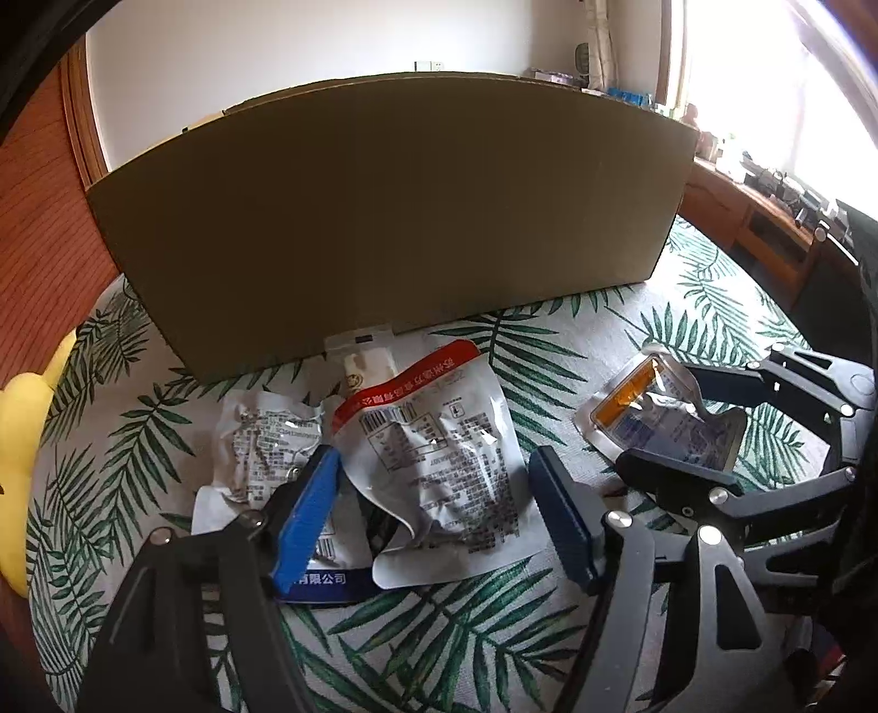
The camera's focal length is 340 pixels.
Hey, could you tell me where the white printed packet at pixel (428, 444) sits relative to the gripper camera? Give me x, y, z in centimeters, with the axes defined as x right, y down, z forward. -0.3, 2.6, 10.9
